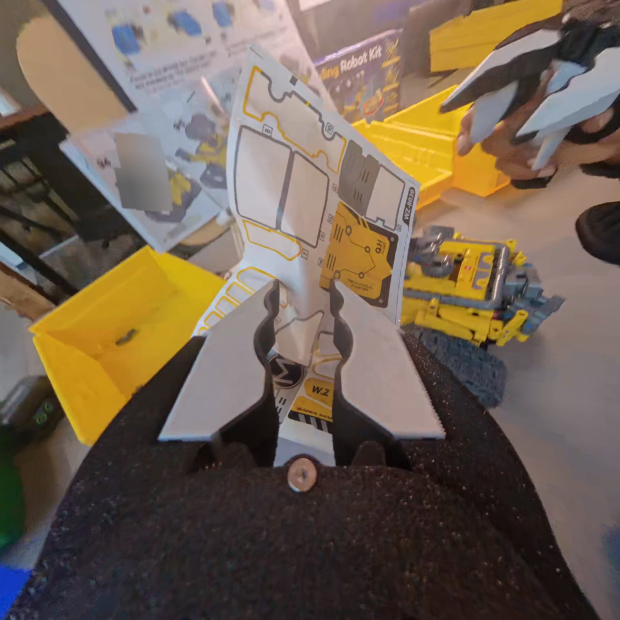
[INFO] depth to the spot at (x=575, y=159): 24.9cm.
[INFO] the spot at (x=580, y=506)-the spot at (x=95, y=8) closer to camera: The spot at (x=580, y=506).
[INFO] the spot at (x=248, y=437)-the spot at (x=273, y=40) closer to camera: The spot at (x=248, y=437).
